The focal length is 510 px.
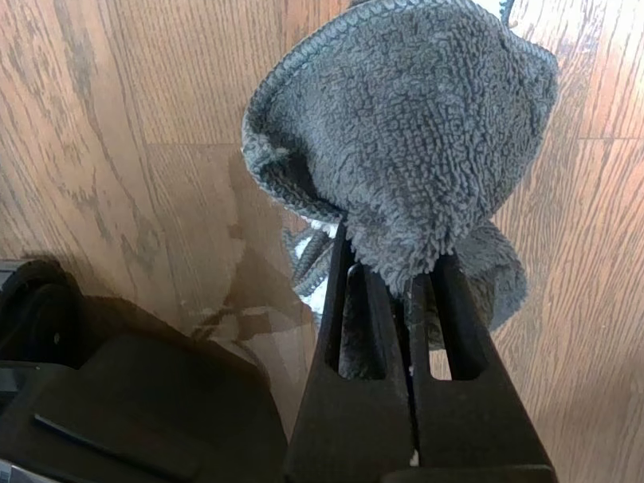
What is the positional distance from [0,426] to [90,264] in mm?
230

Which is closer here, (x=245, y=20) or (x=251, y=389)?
(x=245, y=20)

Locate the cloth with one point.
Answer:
(401, 123)

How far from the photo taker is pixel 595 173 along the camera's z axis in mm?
453

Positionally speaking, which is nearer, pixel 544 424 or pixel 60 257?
pixel 60 257

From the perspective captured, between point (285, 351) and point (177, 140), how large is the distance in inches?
9.87

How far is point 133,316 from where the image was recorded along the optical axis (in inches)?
21.99

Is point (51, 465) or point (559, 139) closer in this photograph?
point (51, 465)

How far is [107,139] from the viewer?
461 millimetres

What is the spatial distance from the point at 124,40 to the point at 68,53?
0.05m

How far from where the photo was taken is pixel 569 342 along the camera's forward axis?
55.2 centimetres

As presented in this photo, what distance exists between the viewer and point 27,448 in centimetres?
31.2

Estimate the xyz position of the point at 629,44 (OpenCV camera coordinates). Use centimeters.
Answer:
(24.6, -15.9, 39.6)

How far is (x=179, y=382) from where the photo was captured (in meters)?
0.51

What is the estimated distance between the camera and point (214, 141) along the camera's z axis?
457 millimetres

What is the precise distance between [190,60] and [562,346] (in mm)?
475

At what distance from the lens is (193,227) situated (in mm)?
501

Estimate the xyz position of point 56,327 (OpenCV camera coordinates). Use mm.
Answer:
(-258, 83, 512)
